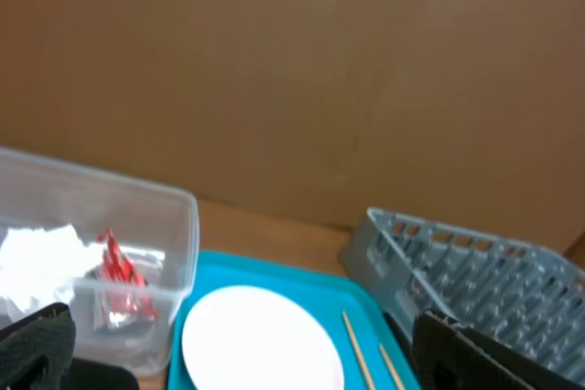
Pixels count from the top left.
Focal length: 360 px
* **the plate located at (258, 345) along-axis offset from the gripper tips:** 0.227 meters.
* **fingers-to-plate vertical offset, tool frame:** Down 0.268 meters.
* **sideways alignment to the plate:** Right 0.014 meters.
